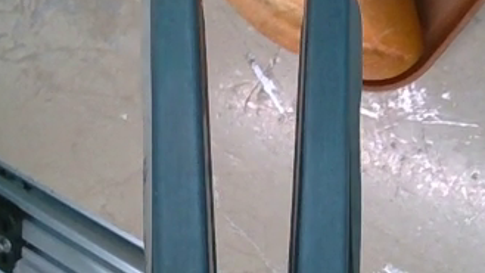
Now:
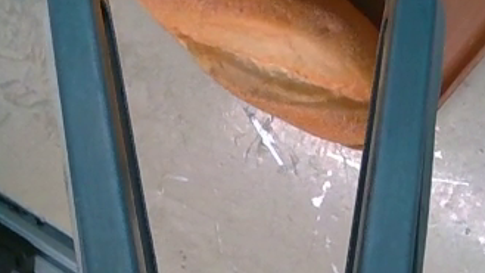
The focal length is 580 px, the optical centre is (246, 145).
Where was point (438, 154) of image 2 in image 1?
[446, 95]
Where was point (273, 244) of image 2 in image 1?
[273, 197]
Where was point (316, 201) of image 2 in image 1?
hidden
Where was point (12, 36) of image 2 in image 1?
out of view
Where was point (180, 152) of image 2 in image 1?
hidden
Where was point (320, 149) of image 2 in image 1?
hidden
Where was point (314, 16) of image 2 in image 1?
out of view
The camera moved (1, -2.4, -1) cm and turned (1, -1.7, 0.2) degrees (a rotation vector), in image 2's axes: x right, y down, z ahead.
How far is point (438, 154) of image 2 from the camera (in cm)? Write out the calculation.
In image 1: (446, 95)
Lens distortion: small
Without the rotation = (446, 95) rotated by (-1, 1.7, -0.2) degrees = (465, 104)
Parallax in y = 104 - 154 = -50 px
Pixels from centre = 104 - 145 = -41 px
Depth = (focal length * move down - pixels from centre * move ahead) / parallax = (580 * (-2.4) - (-41) * (-1)) / (-50) = (-1392 - 41) / (-50) = -1433 / (-50) = 28.7 cm
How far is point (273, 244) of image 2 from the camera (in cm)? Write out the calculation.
In image 1: (273, 197)
Lens distortion: small
Without the rotation = (273, 197) rotated by (-1, 1.7, -0.2) degrees = (291, 207)
Parallax in y = 207 - 244 = -37 px
Pixels from centre = 207 - 145 = 62 px
Depth = (focal length * move down - pixels from centre * move ahead) / parallax = (580 * (-2.4) - 62 * (-1)) / (-37) = (-1392 - (-62)) / (-37) = -1330 / (-37) = 35.9 cm
